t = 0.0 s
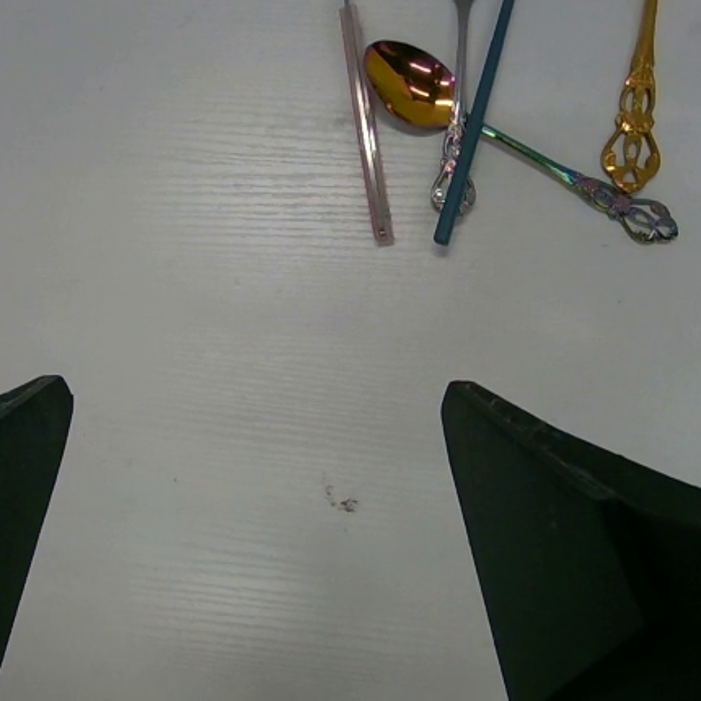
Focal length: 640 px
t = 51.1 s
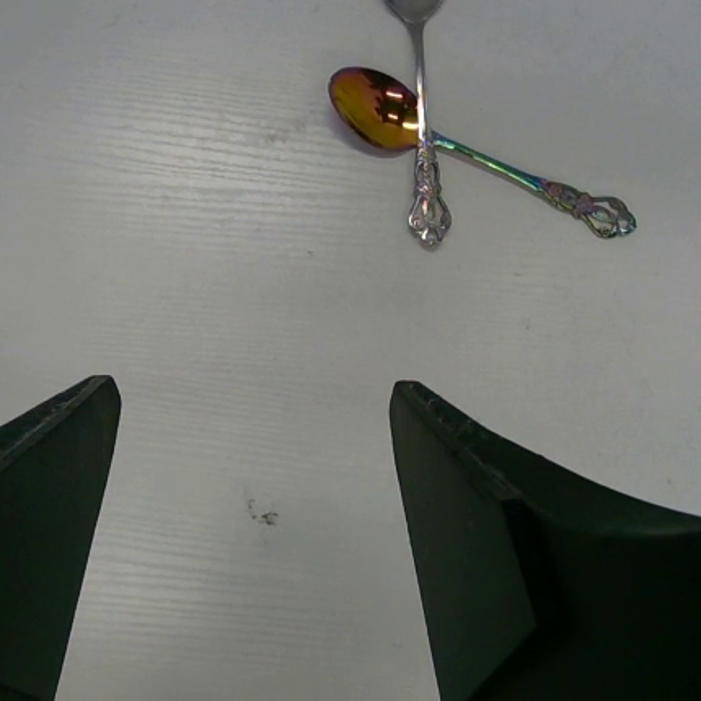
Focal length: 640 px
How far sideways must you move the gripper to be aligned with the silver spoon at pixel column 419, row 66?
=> Lining my fingers up with the silver spoon at pixel column 419, row 66 takes a sideways move of 2.9 in right.
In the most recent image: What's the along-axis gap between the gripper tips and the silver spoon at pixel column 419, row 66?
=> Along the tool axis, the silver spoon at pixel column 419, row 66 sits beyond the tool tip by 8.4 in.
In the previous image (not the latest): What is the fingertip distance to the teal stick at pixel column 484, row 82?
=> The straight-line distance between the gripper tips and the teal stick at pixel column 484, row 82 is 8.8 in.
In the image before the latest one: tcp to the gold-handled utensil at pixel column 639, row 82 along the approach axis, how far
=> The axial distance from the jaws to the gold-handled utensil at pixel column 639, row 82 is 7.5 in.
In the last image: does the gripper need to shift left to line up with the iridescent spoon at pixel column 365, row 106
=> No.
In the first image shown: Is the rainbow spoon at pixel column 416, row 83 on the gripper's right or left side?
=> Compared with the jaws, the rainbow spoon at pixel column 416, row 83 is off to the right.
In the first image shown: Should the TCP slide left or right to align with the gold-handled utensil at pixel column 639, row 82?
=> In the photo, the gold-handled utensil at pixel column 639, row 82 is found to the right of the gripper.
